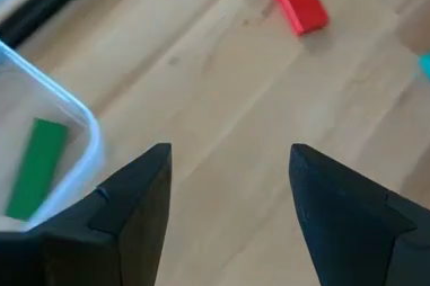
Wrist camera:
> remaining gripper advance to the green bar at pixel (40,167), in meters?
Approximately 0.150 meters.
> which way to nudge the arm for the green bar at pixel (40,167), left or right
That's left.
